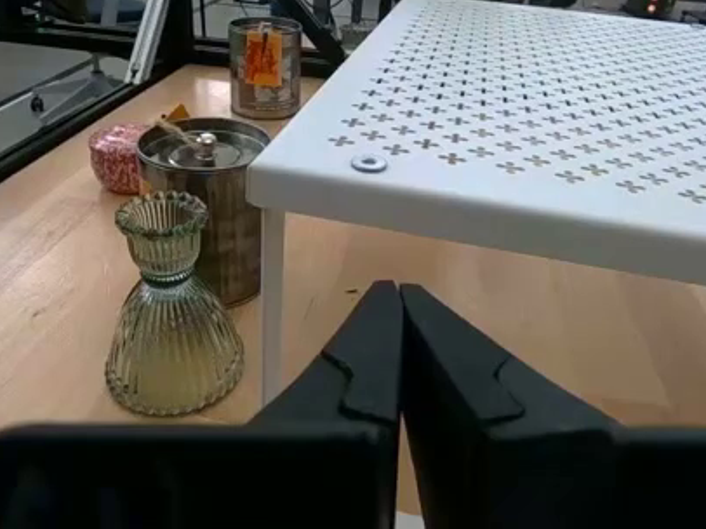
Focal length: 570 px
The lateral correction needed for the ribbed vase is to the left.
To face the ribbed vase head-on, the arm should shift in its camera frame down.
Measured along the approach axis, the fingertips are short of the ribbed vase by 5 inches.
